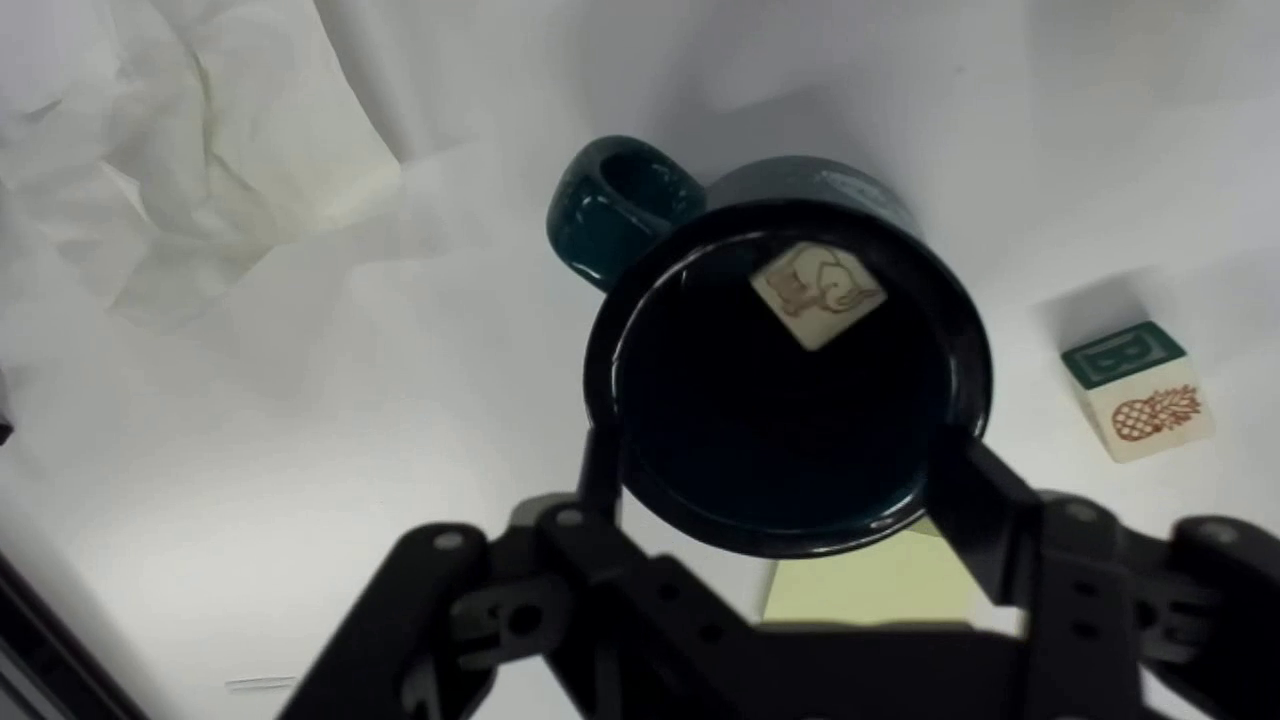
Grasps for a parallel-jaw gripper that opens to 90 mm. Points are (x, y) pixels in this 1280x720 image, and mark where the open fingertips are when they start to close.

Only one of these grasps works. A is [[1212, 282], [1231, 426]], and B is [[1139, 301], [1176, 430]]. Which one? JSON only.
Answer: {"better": "B", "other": "slips"}

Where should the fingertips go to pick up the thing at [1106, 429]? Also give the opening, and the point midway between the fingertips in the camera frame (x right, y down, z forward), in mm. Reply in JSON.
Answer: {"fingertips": [[1043, 408], [1211, 348]], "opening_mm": 53, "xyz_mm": [166, 5, 254]}

